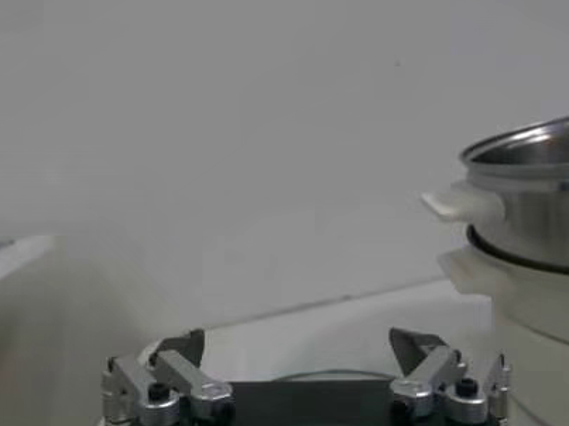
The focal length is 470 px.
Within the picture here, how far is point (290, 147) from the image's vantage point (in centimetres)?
67.9

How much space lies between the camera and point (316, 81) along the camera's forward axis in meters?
0.66

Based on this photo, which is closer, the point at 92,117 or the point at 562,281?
the point at 562,281

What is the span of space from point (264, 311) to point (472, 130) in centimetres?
40.7

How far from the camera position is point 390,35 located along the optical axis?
64.7cm

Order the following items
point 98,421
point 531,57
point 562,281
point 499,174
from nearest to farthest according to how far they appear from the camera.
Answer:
point 562,281 < point 499,174 < point 531,57 < point 98,421

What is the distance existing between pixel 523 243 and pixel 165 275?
0.53 metres

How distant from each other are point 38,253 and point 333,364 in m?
0.39

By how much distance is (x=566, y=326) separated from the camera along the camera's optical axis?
0.31 m

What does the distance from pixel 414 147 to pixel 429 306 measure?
0.739ft

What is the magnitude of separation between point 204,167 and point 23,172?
0.28 metres

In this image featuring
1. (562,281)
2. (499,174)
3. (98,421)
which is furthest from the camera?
(98,421)

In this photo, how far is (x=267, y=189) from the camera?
692mm

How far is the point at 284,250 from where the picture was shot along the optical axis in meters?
0.71

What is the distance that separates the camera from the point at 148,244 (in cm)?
71.0

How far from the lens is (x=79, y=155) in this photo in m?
0.68

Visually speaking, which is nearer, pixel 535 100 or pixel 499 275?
pixel 499 275

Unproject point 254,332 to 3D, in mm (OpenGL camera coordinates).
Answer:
(-45, -177, -685)

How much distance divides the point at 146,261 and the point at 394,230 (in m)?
0.38

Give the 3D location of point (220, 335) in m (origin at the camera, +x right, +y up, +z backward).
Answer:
(-0.098, -0.186, -0.702)

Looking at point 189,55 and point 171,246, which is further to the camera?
point 171,246

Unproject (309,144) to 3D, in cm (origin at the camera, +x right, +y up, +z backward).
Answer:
(3.6, 9.8, -67.8)

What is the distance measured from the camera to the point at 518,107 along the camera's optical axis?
66.3 centimetres
